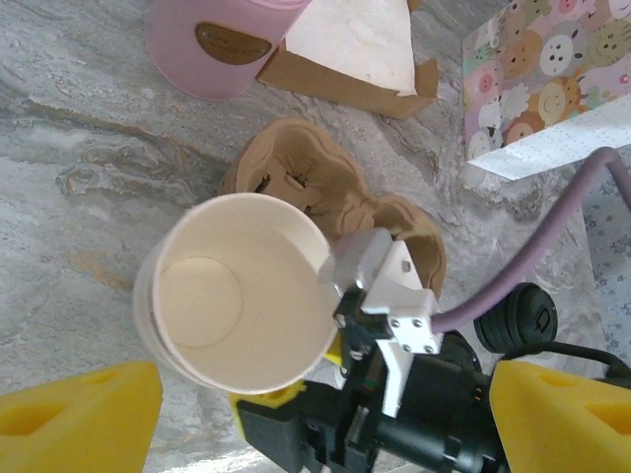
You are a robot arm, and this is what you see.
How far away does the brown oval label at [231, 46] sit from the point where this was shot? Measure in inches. 11.5
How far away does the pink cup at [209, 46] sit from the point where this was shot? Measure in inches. 11.5
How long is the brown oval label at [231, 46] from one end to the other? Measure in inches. 2.1
